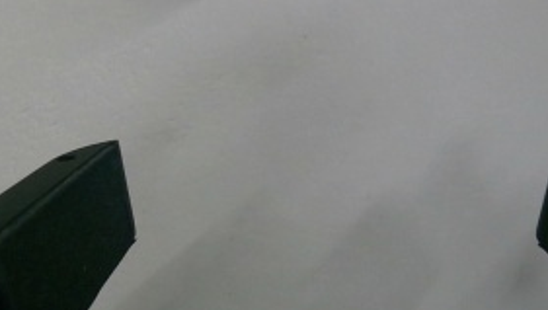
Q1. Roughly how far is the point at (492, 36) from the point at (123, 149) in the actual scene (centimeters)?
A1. 13.4 centimeters

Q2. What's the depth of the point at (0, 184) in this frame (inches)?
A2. 5.6 inches

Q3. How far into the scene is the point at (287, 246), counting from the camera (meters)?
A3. 0.125 meters

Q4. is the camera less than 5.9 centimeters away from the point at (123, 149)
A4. Nope

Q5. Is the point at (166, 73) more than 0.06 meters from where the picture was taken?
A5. Yep

